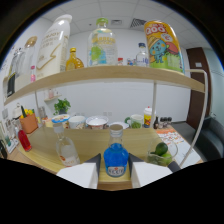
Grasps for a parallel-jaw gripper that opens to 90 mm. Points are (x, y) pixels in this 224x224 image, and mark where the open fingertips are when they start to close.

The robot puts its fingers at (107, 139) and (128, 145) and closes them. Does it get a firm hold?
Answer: Yes

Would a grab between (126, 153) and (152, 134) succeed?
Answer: No

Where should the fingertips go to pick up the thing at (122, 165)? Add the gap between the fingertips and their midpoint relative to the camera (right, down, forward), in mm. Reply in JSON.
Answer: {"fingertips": [[97, 150], [132, 141]], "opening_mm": 55, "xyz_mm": [6, 47, 117]}

